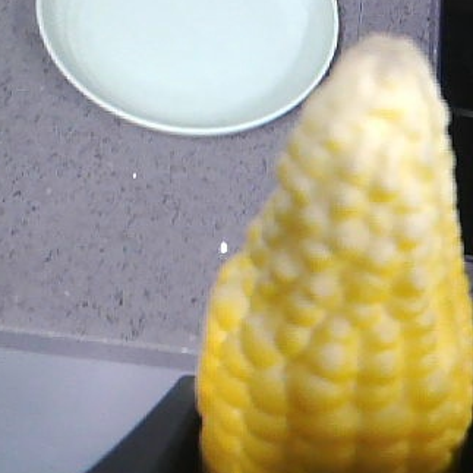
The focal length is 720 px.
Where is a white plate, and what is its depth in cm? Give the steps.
Location: (192, 27)
Opposite edges: (40, 27), (337, 27)
Size in the image = 337 − 40 = 297 px
Physical size ≈ 19.2 cm
Distance = focal length × physical size ÷ size in the image = 720 × 19.2 ÷ 297 = 46.5 cm
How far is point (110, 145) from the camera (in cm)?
45.9
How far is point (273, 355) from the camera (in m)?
0.09
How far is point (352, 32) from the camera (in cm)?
53.1
